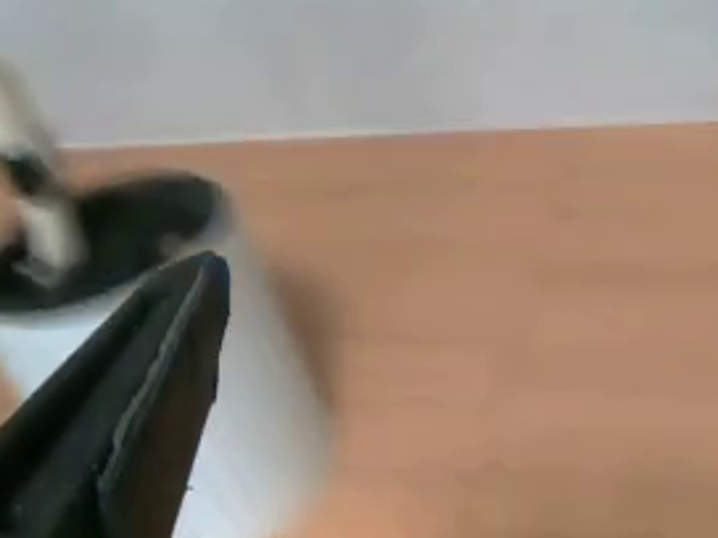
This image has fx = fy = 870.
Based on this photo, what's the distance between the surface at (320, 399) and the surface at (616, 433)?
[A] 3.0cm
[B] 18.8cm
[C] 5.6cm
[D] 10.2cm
[B]
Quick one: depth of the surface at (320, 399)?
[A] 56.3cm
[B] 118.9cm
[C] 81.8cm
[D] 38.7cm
[A]
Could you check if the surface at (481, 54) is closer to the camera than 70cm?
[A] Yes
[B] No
[B]
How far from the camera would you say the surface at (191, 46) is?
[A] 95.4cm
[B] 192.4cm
[A]
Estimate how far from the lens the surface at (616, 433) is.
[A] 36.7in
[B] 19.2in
[B]
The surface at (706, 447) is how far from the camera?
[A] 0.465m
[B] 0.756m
[A]
